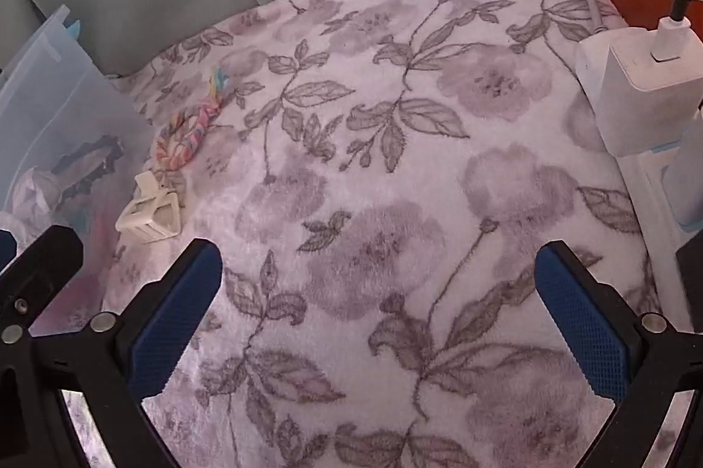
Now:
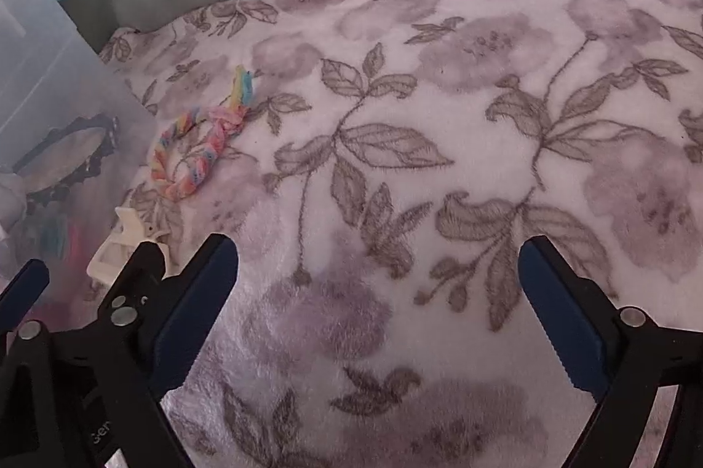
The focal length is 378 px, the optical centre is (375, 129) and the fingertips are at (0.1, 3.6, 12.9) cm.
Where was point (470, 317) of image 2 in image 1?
[374, 168]
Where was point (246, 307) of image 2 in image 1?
[236, 210]
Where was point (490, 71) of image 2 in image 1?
[374, 37]
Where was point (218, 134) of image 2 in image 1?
[203, 116]
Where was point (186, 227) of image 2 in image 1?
[188, 181]
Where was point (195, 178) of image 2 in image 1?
[191, 147]
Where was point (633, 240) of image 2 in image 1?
[474, 104]
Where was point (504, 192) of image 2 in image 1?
[386, 98]
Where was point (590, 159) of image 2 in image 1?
[441, 68]
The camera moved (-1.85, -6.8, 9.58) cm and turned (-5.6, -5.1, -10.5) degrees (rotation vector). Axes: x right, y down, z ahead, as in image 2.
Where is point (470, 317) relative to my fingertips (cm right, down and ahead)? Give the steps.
Same point in image 1: (374, 168)
Lens distortion: too large to triangulate
Depth ~ 12.6 cm
Right of the camera ~ 3.6 cm
Down from the camera ~ 7.0 cm
Offset = (right, down, depth) - fingertips = (3.6, 7.0, 12.6) - (0.1, 3.6, 12.9) = (3.5, 3.4, -0.3) cm
Would closing now pinch that exact spot? no
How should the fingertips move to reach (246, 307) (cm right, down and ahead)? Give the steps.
Same point in image 1: (236, 210)
Lens distortion: too large to triangulate
Depth ~ 15.5 cm
Right of the camera ~ -6.0 cm
Down from the camera ~ 8.3 cm
Offset = (right, down, depth) - fingertips = (-6.0, 8.3, 15.5) - (0.1, 3.6, 12.9) = (-6.1, 4.7, 2.6) cm
Would closing now pinch that exact spot? no
